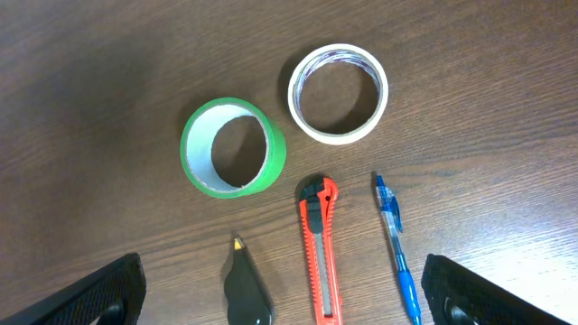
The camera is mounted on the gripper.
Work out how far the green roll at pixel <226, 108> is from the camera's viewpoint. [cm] around 27.5 cm
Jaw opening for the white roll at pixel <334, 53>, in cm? around 9.0 cm
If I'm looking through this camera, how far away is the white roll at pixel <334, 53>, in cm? around 27.6 cm
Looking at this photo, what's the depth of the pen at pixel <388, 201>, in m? around 0.270 m
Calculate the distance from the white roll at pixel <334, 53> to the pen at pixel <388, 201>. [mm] around 147 mm
